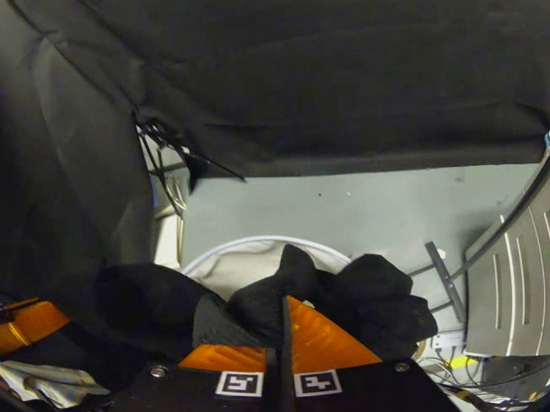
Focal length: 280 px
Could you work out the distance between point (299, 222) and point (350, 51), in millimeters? 740 millimeters
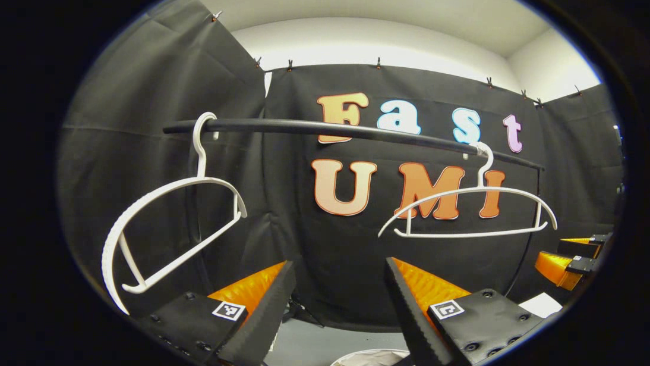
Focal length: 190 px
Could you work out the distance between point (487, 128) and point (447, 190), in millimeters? 495 millimeters
